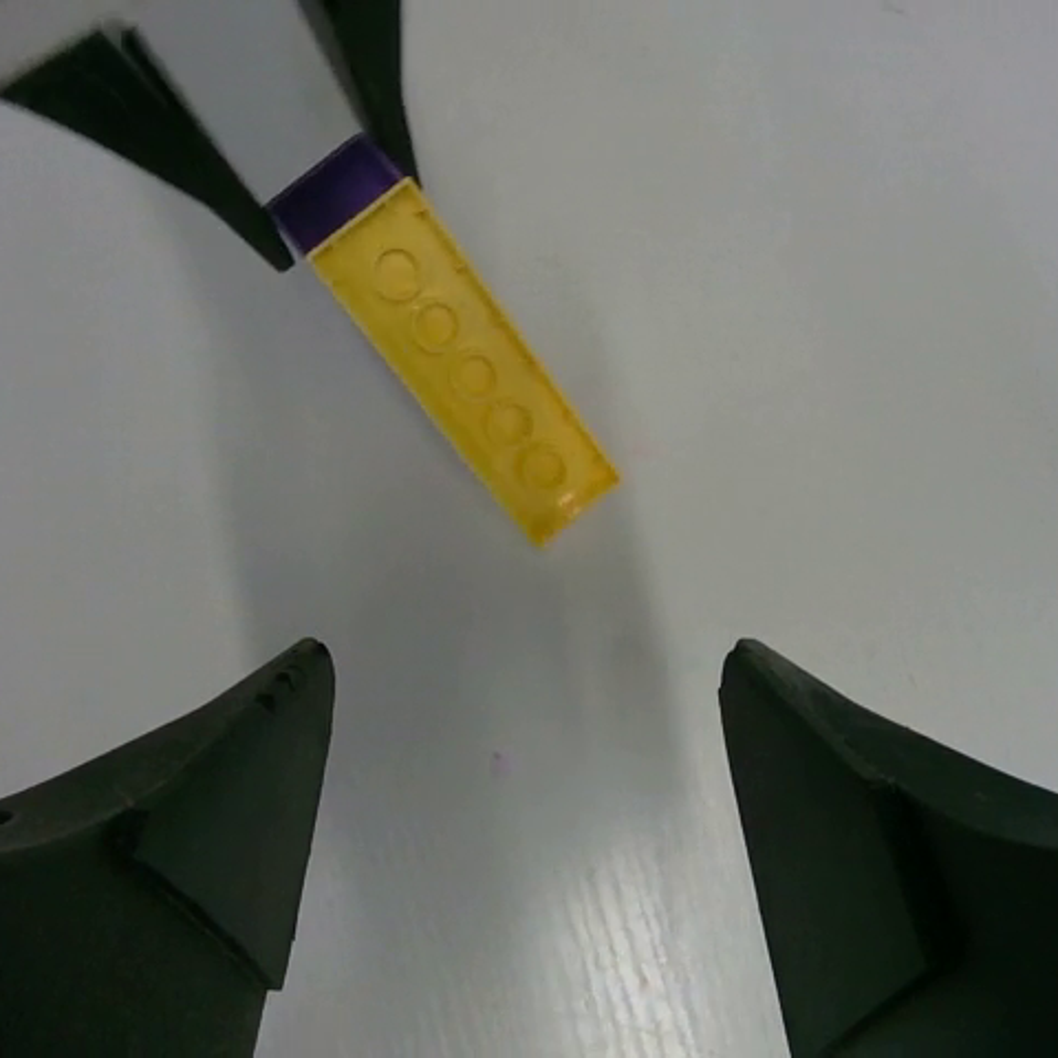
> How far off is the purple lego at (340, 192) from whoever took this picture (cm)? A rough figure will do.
22 cm
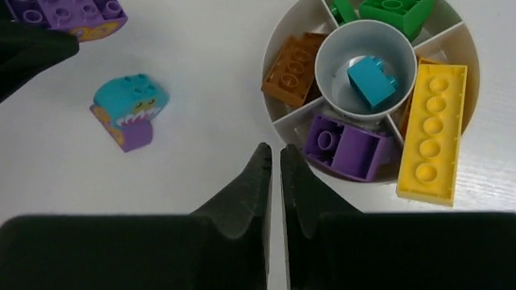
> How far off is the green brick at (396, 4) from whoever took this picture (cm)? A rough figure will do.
25 cm
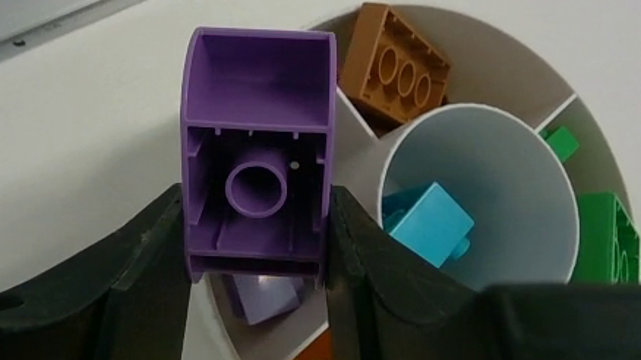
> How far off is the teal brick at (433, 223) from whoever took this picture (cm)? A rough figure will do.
18 cm
